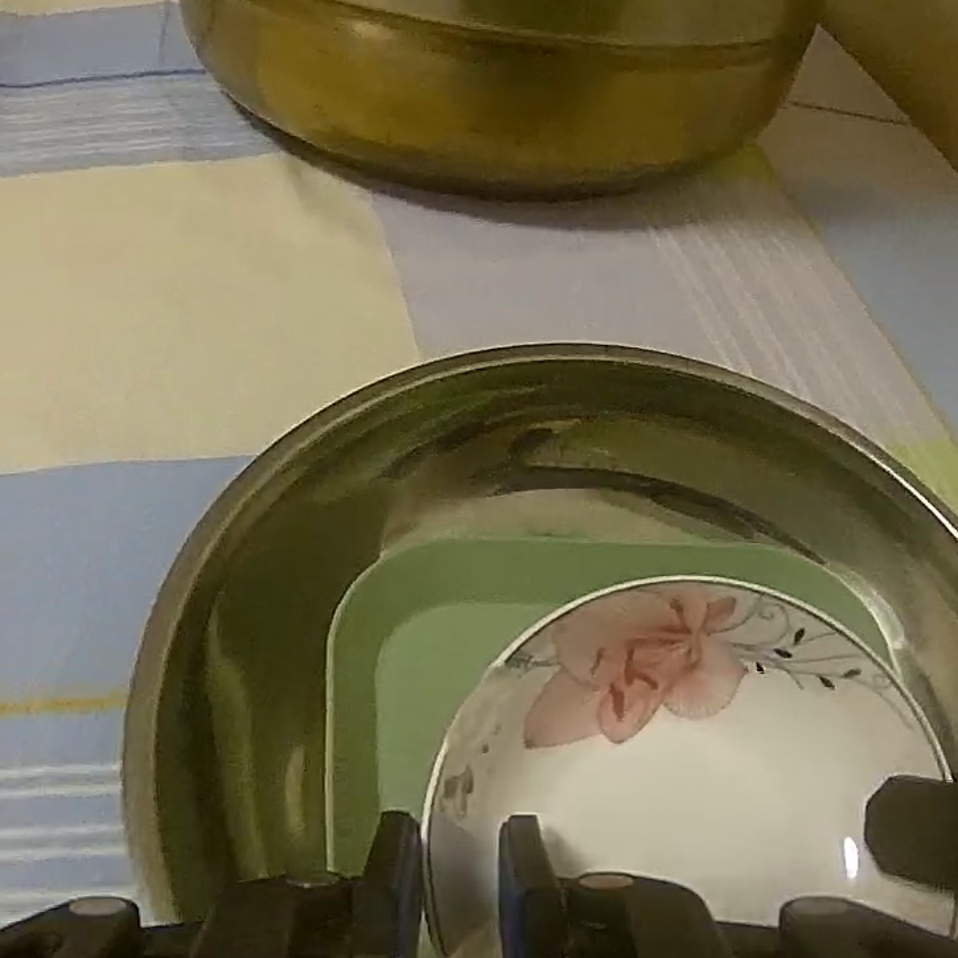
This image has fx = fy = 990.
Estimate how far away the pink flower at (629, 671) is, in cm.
19.2
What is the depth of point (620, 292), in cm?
31.9
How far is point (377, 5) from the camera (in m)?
0.265
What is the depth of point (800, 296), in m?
0.335
